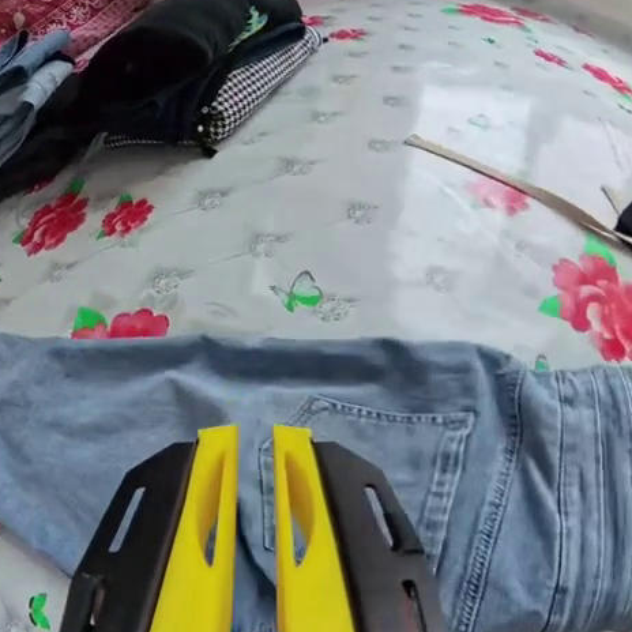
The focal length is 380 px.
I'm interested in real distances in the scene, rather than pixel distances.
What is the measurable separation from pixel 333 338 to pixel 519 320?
21.6 cm

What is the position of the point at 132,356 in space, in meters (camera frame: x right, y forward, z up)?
(-0.213, 0.416, -0.039)

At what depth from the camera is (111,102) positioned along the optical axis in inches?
23.47

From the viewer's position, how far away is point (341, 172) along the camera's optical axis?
1.893ft

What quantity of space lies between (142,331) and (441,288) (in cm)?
36.3

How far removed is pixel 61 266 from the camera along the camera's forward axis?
0.550m

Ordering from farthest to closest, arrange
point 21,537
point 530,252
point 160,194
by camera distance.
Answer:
1. point 160,194
2. point 530,252
3. point 21,537

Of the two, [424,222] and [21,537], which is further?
[424,222]

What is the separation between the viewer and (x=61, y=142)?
0.707 meters

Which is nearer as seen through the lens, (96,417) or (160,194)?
(96,417)

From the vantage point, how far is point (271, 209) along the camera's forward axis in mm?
546

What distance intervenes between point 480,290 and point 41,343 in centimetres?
57.3

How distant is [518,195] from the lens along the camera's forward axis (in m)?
0.538

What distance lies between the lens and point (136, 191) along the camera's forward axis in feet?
2.041

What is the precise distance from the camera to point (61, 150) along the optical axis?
719mm

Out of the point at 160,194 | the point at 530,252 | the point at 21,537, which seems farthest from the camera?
the point at 160,194

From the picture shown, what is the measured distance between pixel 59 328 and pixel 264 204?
34.4 cm

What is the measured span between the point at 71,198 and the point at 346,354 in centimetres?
63.2

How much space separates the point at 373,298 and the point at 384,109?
16.89 inches

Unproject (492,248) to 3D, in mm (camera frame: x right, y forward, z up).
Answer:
(223, 482, 95)

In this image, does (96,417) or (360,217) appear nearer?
(96,417)

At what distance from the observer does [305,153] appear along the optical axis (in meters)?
0.613

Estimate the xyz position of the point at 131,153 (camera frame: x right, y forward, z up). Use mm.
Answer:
(-342, 703, 348)
